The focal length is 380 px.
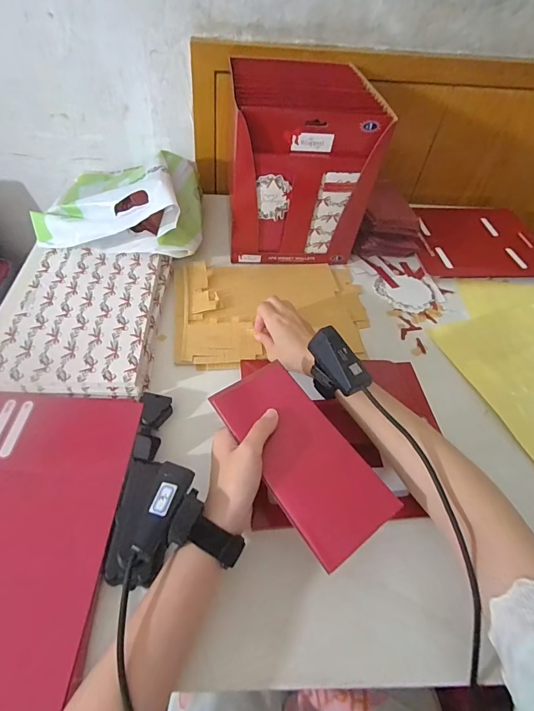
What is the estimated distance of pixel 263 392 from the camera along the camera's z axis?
15.45 inches

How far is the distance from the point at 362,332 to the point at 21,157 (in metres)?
0.74

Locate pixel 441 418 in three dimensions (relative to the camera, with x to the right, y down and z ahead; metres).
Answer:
(0.212, 0.074, 0.490)

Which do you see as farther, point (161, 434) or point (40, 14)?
point (40, 14)

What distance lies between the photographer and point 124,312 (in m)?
0.50

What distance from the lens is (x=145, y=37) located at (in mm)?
562

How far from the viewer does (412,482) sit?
383mm

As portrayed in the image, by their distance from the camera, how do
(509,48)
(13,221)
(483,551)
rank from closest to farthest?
(483,551) < (509,48) < (13,221)

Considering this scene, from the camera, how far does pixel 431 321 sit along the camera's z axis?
59.0cm

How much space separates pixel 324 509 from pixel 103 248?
0.48 meters

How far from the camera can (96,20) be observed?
1.776 ft

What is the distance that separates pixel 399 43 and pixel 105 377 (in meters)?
0.71

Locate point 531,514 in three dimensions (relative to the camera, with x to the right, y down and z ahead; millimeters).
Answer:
(280, 166, 442)

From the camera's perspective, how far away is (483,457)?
0.47 m

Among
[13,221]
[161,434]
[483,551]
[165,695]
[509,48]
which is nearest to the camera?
[165,695]

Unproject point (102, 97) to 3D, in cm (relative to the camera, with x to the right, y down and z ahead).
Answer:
(-29.8, -46.6, 62.4)

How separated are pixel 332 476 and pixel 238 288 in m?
0.32

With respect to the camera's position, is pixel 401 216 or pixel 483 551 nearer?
pixel 483 551

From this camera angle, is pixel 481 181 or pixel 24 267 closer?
pixel 24 267

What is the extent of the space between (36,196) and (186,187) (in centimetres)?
38.1

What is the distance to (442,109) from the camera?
0.68 meters

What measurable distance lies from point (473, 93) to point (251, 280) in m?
0.54

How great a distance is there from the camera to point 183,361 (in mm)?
496
